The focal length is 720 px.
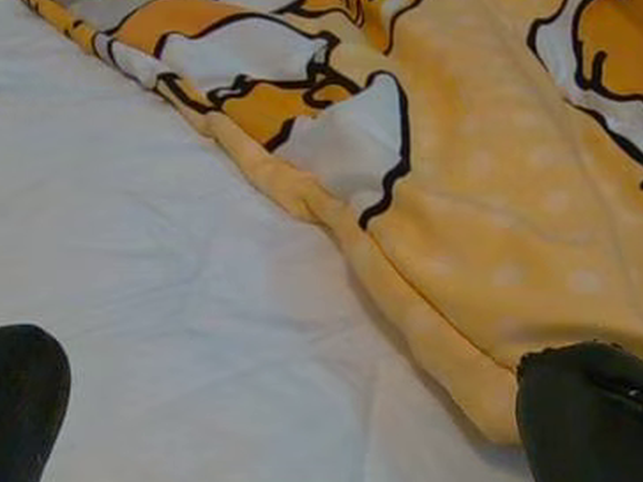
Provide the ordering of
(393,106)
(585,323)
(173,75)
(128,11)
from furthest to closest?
(128,11) → (173,75) → (393,106) → (585,323)

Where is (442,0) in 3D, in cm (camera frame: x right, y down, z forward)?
(7.3, -14.7, 47.0)

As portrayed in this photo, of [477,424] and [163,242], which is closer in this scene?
[477,424]

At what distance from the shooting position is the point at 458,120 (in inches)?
14.61

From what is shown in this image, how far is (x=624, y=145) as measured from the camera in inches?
15.00

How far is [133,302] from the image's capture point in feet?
1.134

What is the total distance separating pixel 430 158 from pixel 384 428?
12.9 cm

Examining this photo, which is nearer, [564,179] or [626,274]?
[626,274]

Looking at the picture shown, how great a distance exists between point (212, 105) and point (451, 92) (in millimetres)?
141

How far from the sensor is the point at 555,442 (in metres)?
0.093

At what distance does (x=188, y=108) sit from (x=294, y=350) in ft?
0.635

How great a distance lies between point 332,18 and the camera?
47.0cm

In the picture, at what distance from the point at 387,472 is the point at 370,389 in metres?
0.038

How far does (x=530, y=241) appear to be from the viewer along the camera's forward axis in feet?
0.960

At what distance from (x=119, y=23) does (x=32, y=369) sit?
48.4 cm

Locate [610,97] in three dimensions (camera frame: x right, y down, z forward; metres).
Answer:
(0.154, -0.075, 0.414)

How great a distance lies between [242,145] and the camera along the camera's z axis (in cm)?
41.2

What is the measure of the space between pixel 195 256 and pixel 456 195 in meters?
0.134

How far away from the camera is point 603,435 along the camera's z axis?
8.3cm

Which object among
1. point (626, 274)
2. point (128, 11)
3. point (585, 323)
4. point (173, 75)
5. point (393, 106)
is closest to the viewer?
point (585, 323)

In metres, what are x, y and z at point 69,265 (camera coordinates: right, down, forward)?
(-0.132, 0.013, 0.366)

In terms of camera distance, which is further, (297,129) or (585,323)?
(297,129)

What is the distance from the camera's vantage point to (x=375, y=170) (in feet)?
1.146
